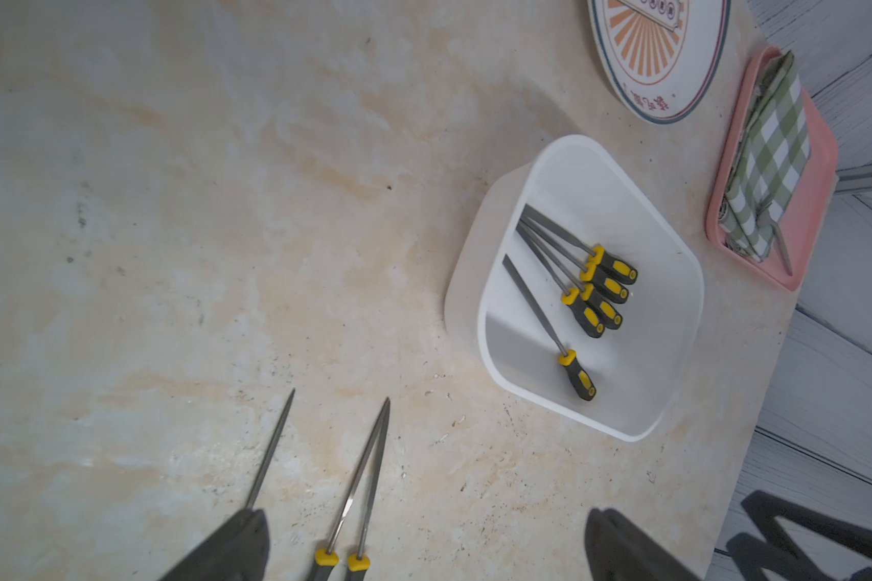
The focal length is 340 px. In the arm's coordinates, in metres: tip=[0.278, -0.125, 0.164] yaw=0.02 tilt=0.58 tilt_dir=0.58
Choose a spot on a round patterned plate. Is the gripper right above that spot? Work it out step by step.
Round patterned plate: pixel (658, 39)
Going straight down, the gripper lands at: (302, 364)
Gap right in the picture ≈ 0.327 m
Gap up in the picture ≈ 0.249 m
Picture right, in the arm's axes = (cos(yaw), sin(yaw)) = (cos(0.02), sin(0.02)) = (1.000, 0.020)
Picture up, in the arm's axes = (-sin(yaw), cos(yaw)) = (-0.020, 1.000)
Move = gap right × picture right + gap up × picture up = 0.327 × (1.000, 0.020) + 0.249 × (-0.020, 1.000) = (0.322, 0.256) m
Target = tip + move = (0.278, -0.125) + (0.322, 0.256) = (0.600, 0.131) m
Length of the move = √(0.322² + 0.256²) = 0.411 m
Lined up (within 0.02 m)? 0.411 ≥ 0.02, so no
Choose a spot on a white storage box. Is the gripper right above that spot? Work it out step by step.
White storage box: pixel (576, 186)
Going straight down, the gripper lands at: (302, 364)
Gap right in the picture ≈ 0.204 m
Gap up in the picture ≈ 0.115 m
Picture right, in the arm's axes = (cos(yaw), sin(yaw)) = (cos(0.02), sin(0.02)) = (1.000, 0.020)
Picture up, in the arm's axes = (-sin(yaw), cos(yaw)) = (-0.020, 1.000)
Move = gap right × picture right + gap up × picture up = 0.204 × (1.000, 0.020) + 0.115 × (-0.020, 1.000) = (0.202, 0.119) m
Target = tip + move = (0.278, -0.125) + (0.202, 0.119) = (0.480, -0.006) m
Length of the move = √(0.202² + 0.119²) = 0.234 m
Lined up (within 0.02 m)? 0.234 ≥ 0.02, so no
